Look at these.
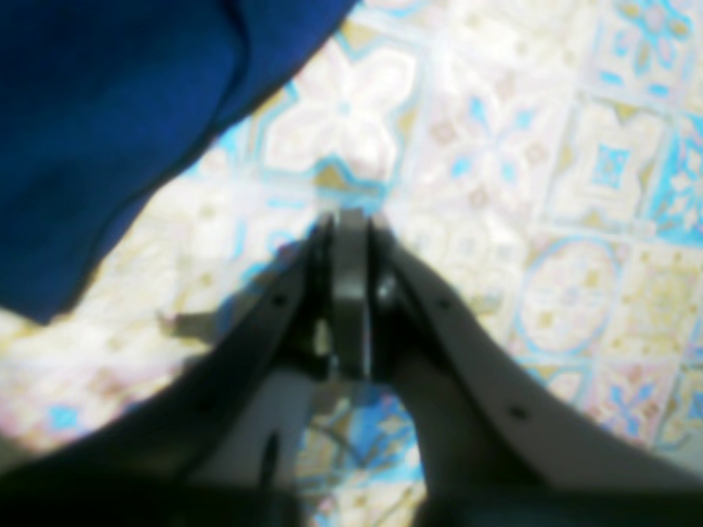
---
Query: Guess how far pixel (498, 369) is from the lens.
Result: 6.4 cm
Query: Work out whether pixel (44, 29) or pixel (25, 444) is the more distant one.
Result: pixel (25, 444)
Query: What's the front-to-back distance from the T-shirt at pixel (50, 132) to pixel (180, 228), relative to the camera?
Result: 3.1 cm
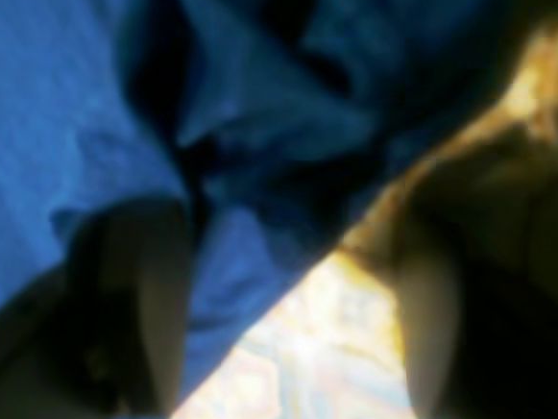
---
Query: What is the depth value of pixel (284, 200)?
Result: 11.3 cm
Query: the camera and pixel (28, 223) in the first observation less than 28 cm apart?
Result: yep
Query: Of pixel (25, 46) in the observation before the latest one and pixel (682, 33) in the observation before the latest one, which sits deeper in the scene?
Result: pixel (682, 33) in the observation before the latest one
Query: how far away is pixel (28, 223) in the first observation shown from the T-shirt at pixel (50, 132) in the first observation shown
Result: 3.8 cm
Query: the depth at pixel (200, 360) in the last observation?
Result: 17.1 cm
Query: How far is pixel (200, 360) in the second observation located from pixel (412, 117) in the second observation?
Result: 11.3 cm
